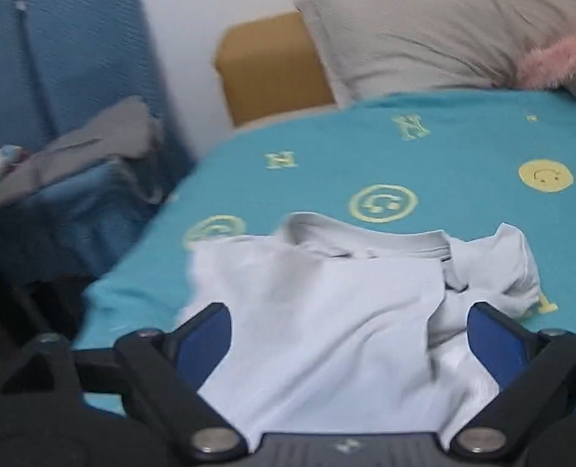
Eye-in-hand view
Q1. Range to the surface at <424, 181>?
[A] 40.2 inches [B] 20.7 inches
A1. [B]

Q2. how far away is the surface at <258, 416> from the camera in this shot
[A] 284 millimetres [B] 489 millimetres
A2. [A]

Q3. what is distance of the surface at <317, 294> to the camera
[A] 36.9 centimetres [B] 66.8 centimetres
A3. [A]

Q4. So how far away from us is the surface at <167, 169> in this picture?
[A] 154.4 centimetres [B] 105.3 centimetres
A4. [B]

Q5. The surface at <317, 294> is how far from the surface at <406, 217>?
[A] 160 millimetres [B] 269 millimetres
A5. [A]

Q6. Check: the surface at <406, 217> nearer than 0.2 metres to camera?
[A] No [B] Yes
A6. [A]

